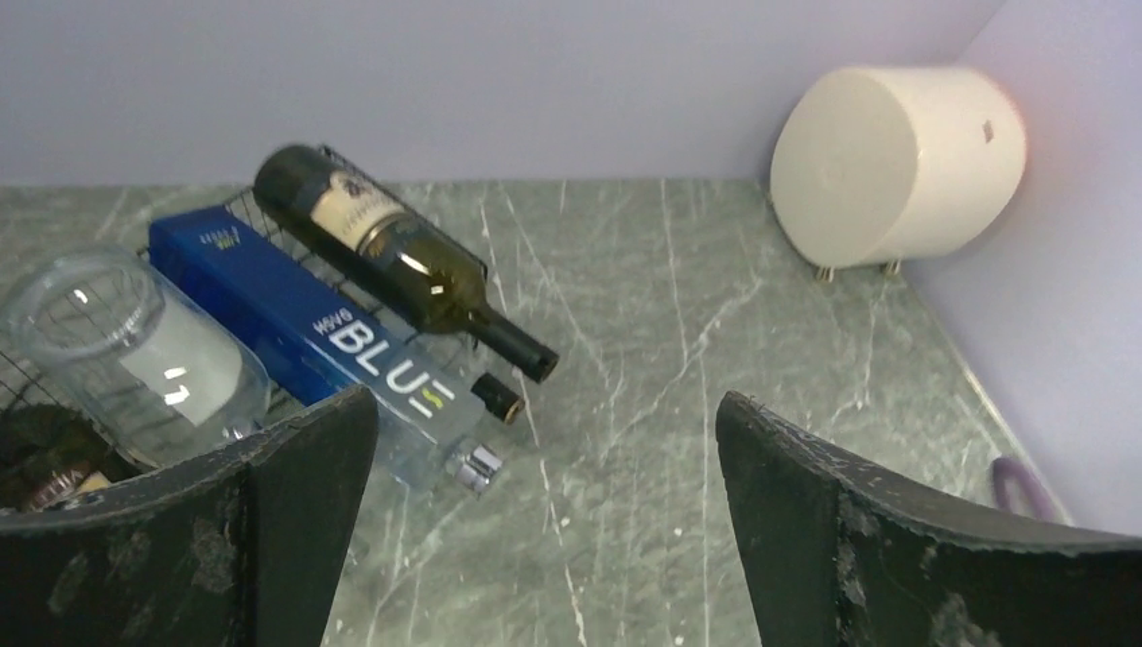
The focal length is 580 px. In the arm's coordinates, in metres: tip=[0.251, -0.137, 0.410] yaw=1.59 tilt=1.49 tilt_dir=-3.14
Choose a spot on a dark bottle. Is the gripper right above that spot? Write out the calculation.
Dark bottle: pixel (375, 239)
Where the gripper would land: (443, 619)
Error right in the image ~ -0.096 m
Error up in the image ~ 0.241 m
Image right, in the arm's axes = (cos(yaw), sin(yaw)) = (cos(1.59), sin(1.59)) = (-0.019, 1.000)
Image up, in the arm's axes = (-sin(yaw), cos(yaw)) = (-1.000, -0.019)
Move = error right * image right + error up * image up = -0.096 * (-0.019, 1.000) + 0.241 * (-1.000, -0.019) = (-0.239, -0.101) m
Target = tip + move = (0.251, -0.137) + (-0.239, -0.101) = (0.012, -0.238) m
Length of the move = sqrt((-0.239)**2 + (-0.101)**2) = 0.259 m
Lined up (within 0.02 m)? 0.259 >= 0.02, so no
